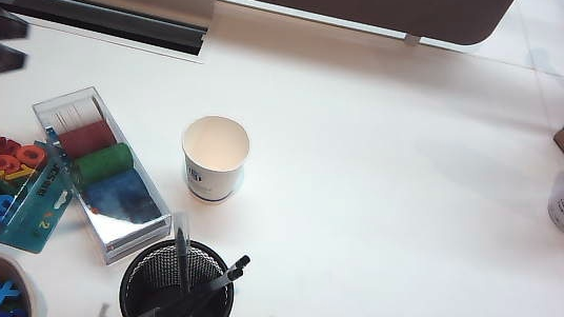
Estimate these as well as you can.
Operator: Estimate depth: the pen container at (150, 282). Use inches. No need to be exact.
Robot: 17 inches
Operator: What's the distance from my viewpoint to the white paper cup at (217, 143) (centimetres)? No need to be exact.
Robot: 51 centimetres
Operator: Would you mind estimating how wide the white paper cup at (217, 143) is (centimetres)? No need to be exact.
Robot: 6 centimetres
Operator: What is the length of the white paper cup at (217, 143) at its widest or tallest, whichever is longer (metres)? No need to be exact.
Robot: 0.10 metres
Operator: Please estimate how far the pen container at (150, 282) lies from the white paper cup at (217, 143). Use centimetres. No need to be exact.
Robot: 16 centimetres
